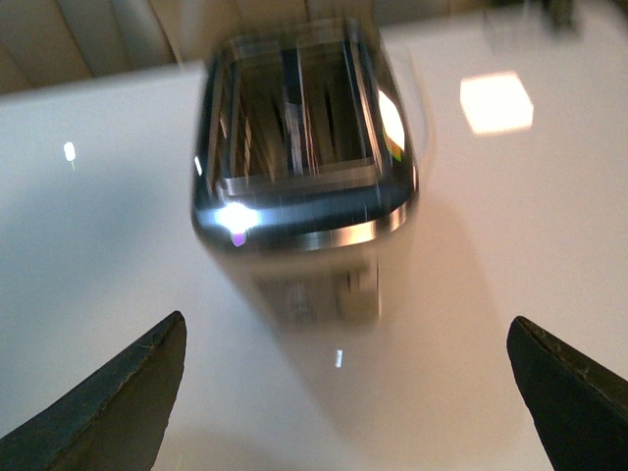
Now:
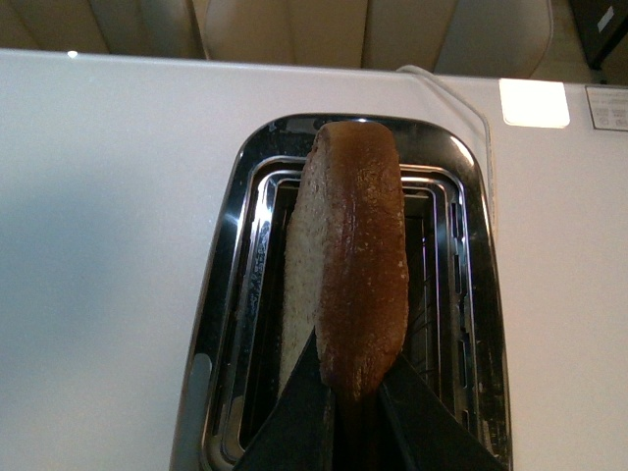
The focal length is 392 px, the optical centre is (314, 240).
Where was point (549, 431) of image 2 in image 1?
[500, 251]
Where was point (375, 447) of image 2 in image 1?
on the gripper
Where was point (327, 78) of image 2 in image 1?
hidden
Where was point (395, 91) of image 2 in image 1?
hidden
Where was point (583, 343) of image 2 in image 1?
[516, 189]
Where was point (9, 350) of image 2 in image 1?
[58, 289]
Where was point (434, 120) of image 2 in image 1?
hidden
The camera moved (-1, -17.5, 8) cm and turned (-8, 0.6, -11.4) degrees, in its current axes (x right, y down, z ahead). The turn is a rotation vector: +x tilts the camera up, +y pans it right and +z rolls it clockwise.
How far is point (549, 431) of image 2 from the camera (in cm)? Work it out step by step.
Same point in image 1: (500, 251)
Lens distortion: small
With the camera's turn undone = (500, 251) rotated by (8, -0.6, 11.4) degrees = (494, 233)
Parallax in y = 233 - 431 = -198 px
Pixels from centre = 233 - 240 = -7 px
Depth = (focal length * move down - pixels from centre * move ahead) / parallax = (392 * (-17.5) - (-7) * 8) / (-198) = (-6860 - (-56)) / (-198) = -6804 / (-198) = 34.4 cm
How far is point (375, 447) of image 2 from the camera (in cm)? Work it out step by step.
Same point in image 1: it moves with the camera, so can't triangulate
Depth: about 7.2 cm
